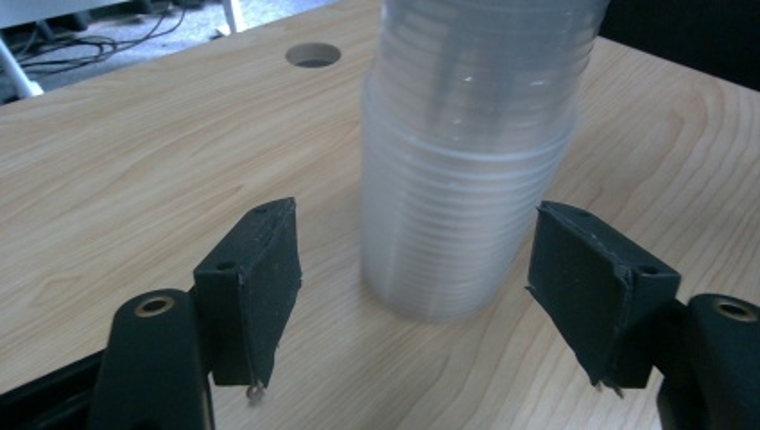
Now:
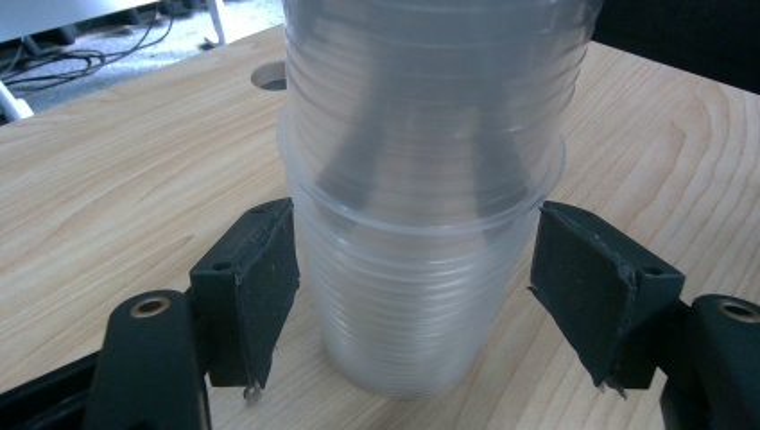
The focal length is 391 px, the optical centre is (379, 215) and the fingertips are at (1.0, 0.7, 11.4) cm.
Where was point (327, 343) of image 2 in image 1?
[369, 270]
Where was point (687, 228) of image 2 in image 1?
[682, 198]
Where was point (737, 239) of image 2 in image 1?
[726, 207]
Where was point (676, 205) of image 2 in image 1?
[673, 178]
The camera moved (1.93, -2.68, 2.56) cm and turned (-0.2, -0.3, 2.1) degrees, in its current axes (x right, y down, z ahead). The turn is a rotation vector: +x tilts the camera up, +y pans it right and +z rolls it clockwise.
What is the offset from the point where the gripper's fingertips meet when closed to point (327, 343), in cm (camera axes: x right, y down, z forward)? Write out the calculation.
In image 1: (369, 270)
Lens distortion: small
Corrected for the turn = (369, 270) rotated by (0.2, 0.3, -2.1) degrees = (373, 269)
Disparity in y = 269 - 343 = -74 px
Pixels from centre = 269 - 215 = 54 px
Depth = (focal length * move down - pixels from centre * move ahead) / disparity = (391 * (-2.68) - 54 * 2.56) / (-74) = (-1047.88 - 138.24) / (-74) = -1186.12 / (-74) = 16.0 cm
Right of the camera = (x - centre x) * depth / focal length = (327 - 379) * 16.0 / 391 = -2.1 cm
Down from the camera = (y - centre y) * depth / focal length = (343 - 215) * 16.0 / 391 = 5.2 cm
Offset = (right, down, depth) - fingertips = (-2.1, 5.2, 16.0) - (1.0, 0.7, 11.4) = (-3.1, 4.5, 4.6) cm
Between the fingers? no
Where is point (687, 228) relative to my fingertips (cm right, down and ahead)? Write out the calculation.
In image 1: (682, 198)
Lens distortion: small
Corrected for the turn = (682, 198) rotated by (0.2, 0.3, -2.1) degrees = (684, 185)
Disparity in y = 185 - 228 = -43 px
Pixels from centre = 185 - 215 = -30 px
Depth = (focal length * move down - pixels from centre * move ahead) / disparity = (391 * (-2.68) - (-30) * 2.56) / (-43) = (-1047.88 - (-76.8)) / (-43) = -971.08 / (-43) = 22.6 cm
Right of the camera ≈ 18.0 cm
Down from the camera ≈ 0.7 cm
Offset = (right, down, depth) - fingertips = (18.0, 0.7, 22.6) - (1.0, 0.7, 11.4) = (17.0, 0.0, 11.2) cm
Between the fingers? no
